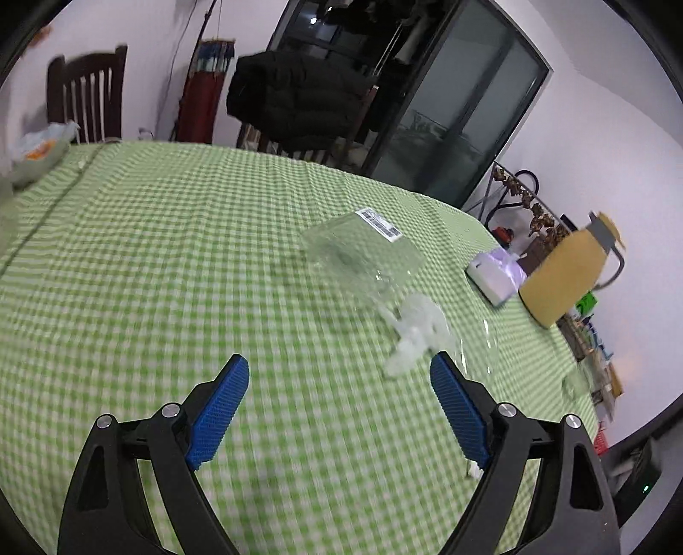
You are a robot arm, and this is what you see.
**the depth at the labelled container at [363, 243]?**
about 27.9 cm

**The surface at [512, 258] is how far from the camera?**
about 43.4 cm

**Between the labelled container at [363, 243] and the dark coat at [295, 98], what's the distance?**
about 75.0 cm

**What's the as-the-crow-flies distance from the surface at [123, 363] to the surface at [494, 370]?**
about 43.3 cm

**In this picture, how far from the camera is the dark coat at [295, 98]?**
about 71.1 cm

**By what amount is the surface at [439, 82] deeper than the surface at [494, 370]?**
about 116.3 cm

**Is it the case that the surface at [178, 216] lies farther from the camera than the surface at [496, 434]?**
yes

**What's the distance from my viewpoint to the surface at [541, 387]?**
about 33.9 cm

